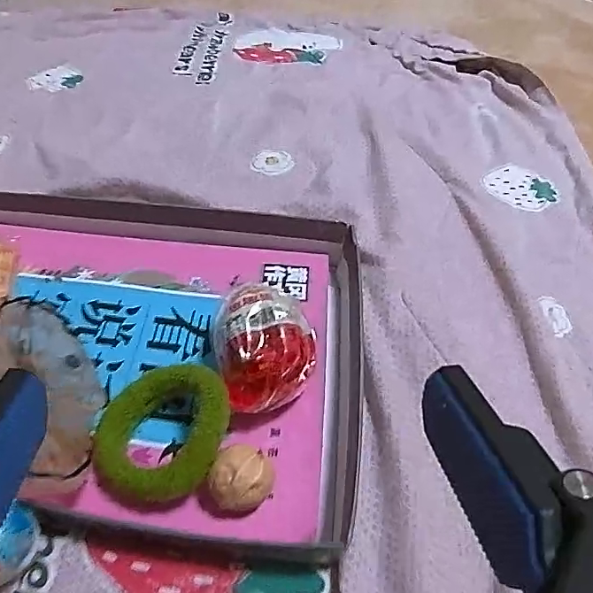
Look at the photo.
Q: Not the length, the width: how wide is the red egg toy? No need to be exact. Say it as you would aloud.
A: six centimetres
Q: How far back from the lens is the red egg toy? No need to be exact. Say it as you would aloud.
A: twenty-eight centimetres
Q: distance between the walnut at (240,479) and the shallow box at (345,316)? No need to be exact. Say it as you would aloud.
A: fourteen centimetres
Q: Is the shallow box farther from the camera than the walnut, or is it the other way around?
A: the shallow box
